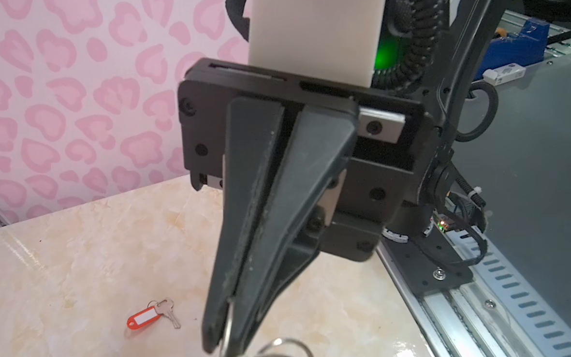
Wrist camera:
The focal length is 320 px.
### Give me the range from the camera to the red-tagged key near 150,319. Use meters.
0.403 m

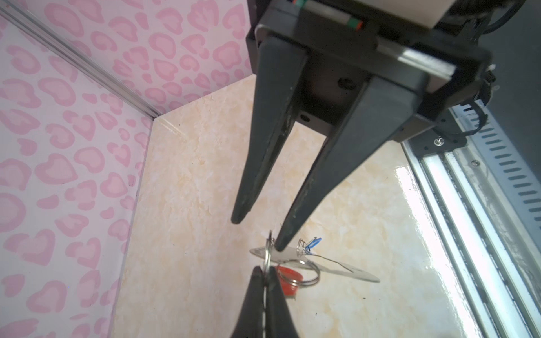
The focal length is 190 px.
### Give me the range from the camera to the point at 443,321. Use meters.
0.255 m

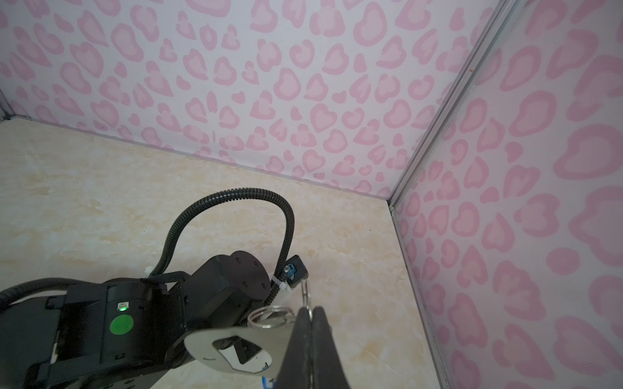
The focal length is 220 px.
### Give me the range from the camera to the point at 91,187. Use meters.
0.502 m

